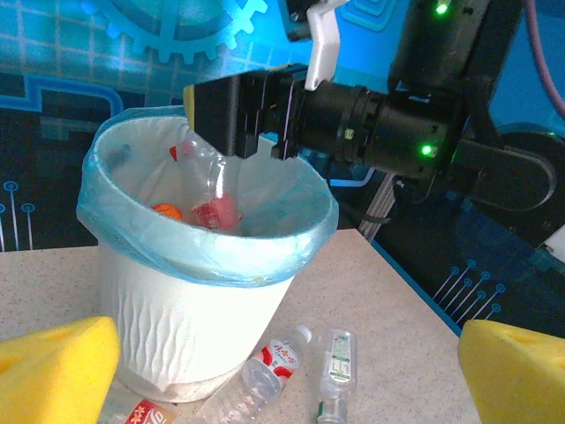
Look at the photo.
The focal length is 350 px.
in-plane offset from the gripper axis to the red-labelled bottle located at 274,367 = left by 1.7 centimetres, then down by 32.6 centimetres
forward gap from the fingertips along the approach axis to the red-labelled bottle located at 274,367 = 25.1 centimetres
